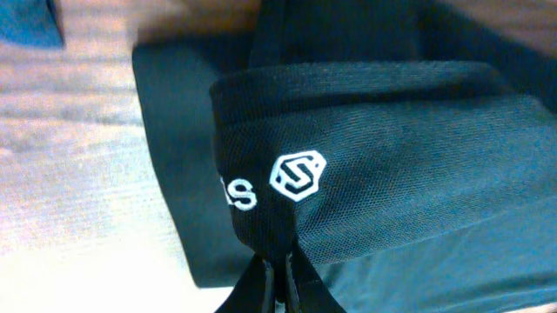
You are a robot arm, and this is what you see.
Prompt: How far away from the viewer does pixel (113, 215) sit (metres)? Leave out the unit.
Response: 0.176

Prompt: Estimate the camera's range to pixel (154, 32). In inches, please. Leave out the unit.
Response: 5.1

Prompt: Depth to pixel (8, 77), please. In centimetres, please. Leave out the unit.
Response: 12.8

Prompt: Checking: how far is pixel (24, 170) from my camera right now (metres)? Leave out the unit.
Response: 0.151

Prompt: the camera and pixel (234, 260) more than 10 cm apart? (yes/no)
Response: Yes.

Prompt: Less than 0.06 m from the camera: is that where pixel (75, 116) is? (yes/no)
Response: No.

